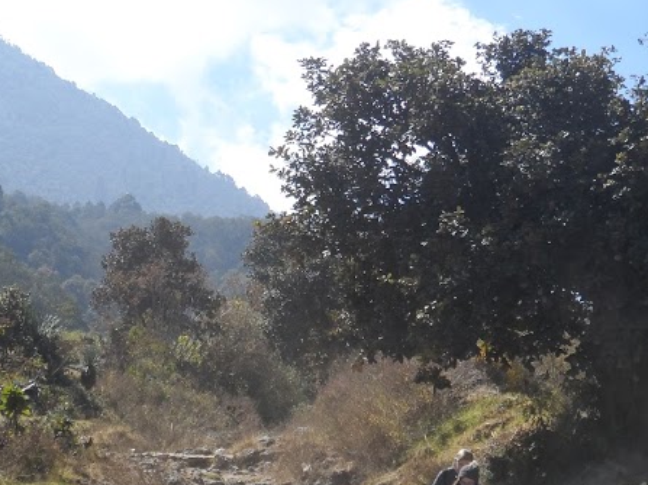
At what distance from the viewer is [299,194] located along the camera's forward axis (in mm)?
18038

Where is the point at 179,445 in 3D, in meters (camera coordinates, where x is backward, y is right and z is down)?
(-27.27, -3.42, 4.81)

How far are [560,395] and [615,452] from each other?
78.9 inches

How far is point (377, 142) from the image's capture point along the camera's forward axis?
1747 centimetres

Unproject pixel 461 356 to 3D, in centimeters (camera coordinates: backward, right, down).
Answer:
(-1698, 196, 165)

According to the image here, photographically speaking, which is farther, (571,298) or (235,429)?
(235,429)

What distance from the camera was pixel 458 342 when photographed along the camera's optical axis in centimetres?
1642

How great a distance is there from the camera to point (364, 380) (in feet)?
83.6

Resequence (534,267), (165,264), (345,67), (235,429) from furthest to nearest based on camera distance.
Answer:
(165,264) → (235,429) → (345,67) → (534,267)

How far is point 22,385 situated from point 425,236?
13217mm

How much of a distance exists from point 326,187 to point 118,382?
16905 millimetres

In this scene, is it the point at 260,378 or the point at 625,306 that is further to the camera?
the point at 260,378

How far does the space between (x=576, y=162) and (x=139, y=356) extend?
2229 centimetres

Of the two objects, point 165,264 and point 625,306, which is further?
point 165,264

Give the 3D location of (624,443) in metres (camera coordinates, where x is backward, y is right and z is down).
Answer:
(-16.90, 4.23, 2.87)

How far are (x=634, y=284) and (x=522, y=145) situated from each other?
2.28 meters

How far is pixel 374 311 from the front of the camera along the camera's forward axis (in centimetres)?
1835

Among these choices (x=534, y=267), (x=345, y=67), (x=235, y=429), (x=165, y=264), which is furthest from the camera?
(x=165, y=264)

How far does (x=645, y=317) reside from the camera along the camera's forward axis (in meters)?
15.2

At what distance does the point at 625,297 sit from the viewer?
1536 cm

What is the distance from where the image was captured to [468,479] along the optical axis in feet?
38.5

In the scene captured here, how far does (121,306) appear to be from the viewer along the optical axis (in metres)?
45.0

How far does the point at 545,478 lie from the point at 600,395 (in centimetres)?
147
